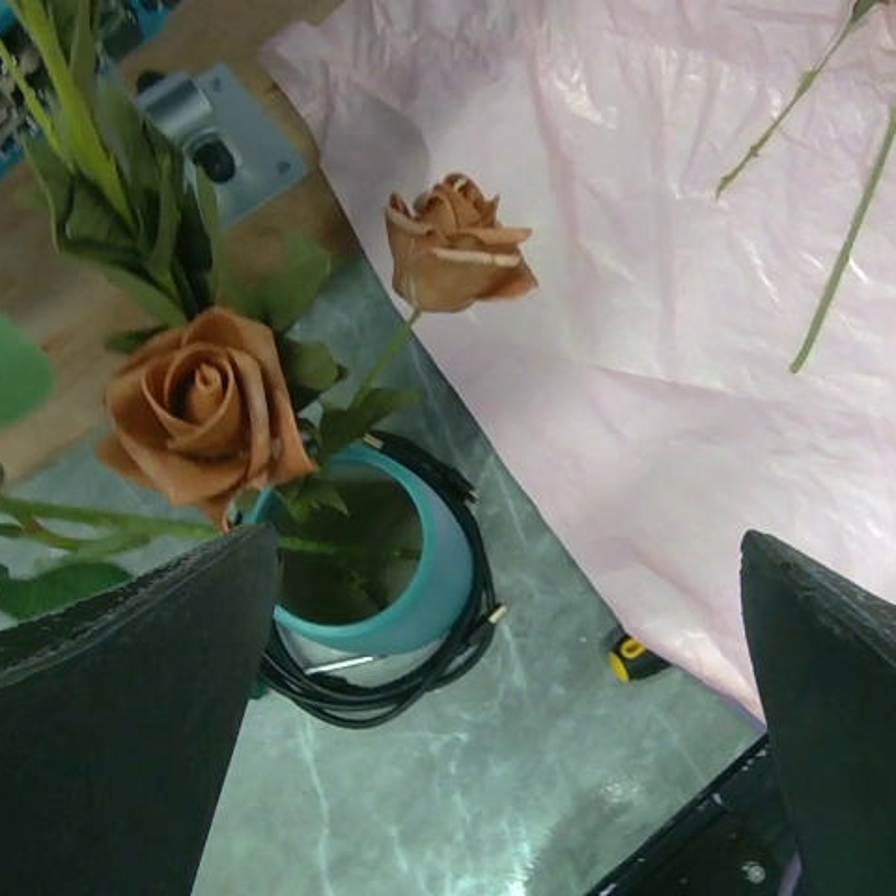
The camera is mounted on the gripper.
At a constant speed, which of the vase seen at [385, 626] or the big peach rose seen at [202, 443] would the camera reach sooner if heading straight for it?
The big peach rose
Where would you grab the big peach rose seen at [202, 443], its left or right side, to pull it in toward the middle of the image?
Right
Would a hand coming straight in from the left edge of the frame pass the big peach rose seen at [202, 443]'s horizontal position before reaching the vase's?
Yes
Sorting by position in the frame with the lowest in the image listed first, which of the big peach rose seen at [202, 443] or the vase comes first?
The vase
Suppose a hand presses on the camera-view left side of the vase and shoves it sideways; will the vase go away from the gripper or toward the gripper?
Toward the gripper
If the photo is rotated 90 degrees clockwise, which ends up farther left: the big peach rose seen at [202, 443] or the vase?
The vase
